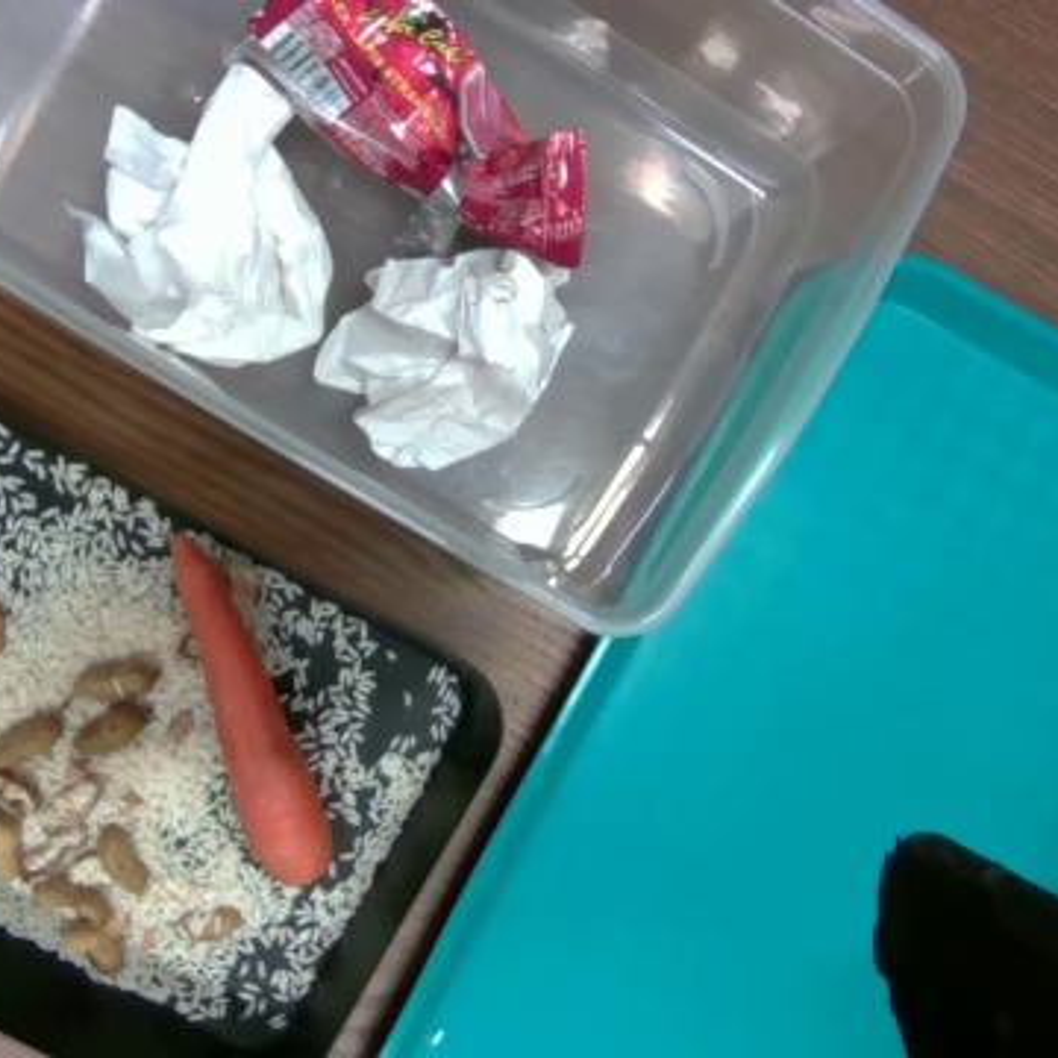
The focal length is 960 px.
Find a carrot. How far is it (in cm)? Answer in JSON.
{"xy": [280, 797], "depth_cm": 32.8}
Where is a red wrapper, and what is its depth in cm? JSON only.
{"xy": [371, 60], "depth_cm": 31.7}
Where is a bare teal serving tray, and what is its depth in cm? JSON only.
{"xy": [1009, 648], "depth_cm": 36.8}
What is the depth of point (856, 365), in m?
0.36
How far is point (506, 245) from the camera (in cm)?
31.2
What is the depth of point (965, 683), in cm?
36.7
